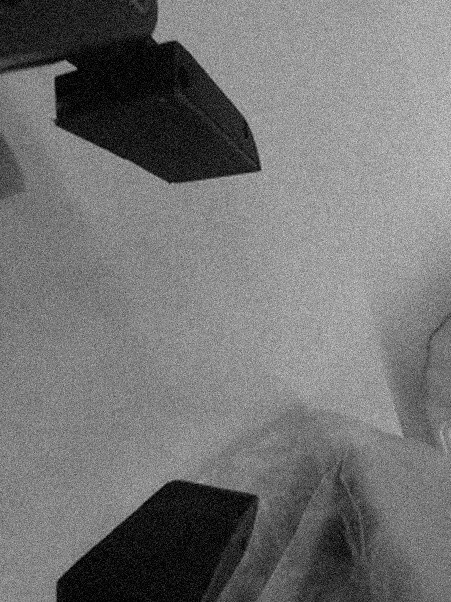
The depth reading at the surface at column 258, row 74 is 7.1 inches.
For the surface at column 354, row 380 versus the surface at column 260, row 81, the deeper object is the surface at column 354, row 380.
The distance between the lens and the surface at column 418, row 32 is 10.2 inches.
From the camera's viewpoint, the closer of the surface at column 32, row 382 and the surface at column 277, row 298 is the surface at column 32, row 382.
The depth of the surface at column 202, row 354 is 6.5 inches.
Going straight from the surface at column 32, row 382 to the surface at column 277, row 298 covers 4.3 inches.
